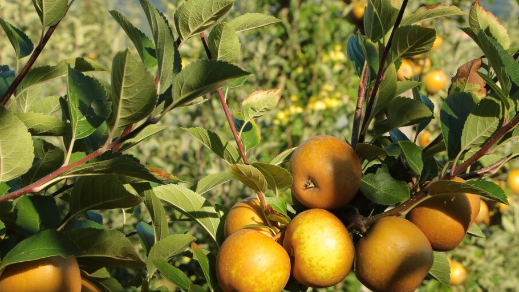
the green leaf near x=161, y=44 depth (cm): 67.8
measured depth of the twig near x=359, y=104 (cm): 81.5
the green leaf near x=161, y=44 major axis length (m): 0.072
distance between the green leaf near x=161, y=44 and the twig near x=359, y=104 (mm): 233
